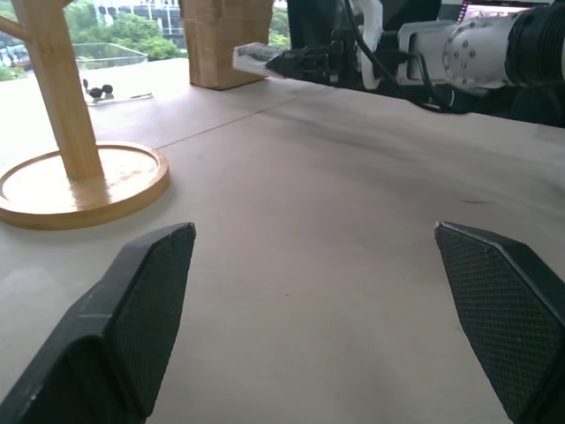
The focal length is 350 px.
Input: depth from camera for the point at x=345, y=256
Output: Close to 8.4 inches.
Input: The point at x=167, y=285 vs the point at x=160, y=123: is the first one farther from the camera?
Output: no
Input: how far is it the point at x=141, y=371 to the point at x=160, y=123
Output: Around 15.9 inches, point to point.
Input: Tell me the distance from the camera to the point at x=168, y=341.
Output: It's about 3.1 inches away.
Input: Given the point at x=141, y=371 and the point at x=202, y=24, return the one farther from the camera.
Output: Farther: the point at x=202, y=24
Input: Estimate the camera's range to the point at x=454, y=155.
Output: Approximately 14.8 inches.
